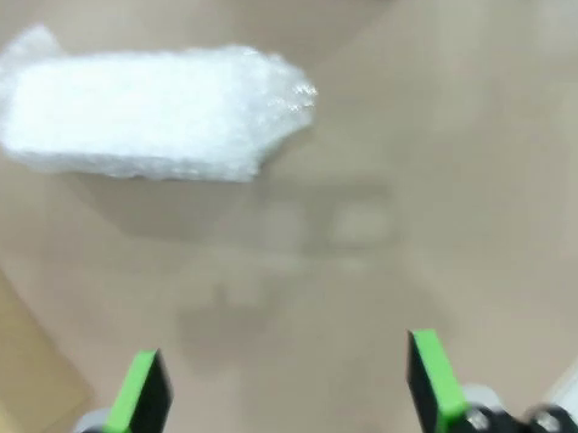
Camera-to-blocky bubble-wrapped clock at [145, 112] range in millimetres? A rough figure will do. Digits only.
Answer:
198
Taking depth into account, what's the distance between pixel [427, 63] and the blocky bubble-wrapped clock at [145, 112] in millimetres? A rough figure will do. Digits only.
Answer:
177
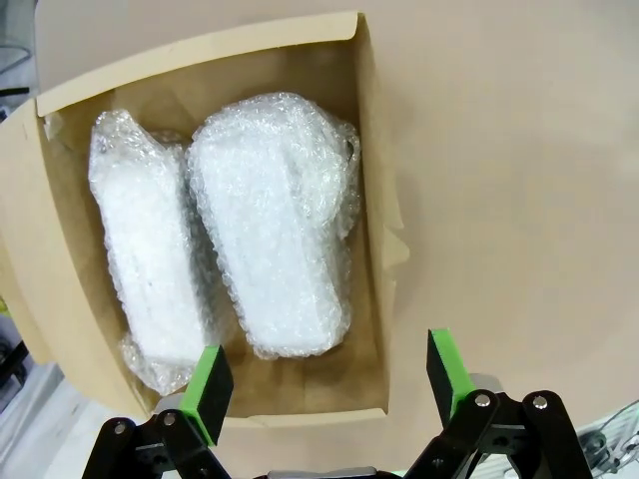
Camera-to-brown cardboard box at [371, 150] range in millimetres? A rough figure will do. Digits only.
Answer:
184
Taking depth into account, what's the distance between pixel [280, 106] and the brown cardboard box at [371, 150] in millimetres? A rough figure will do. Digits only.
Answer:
54
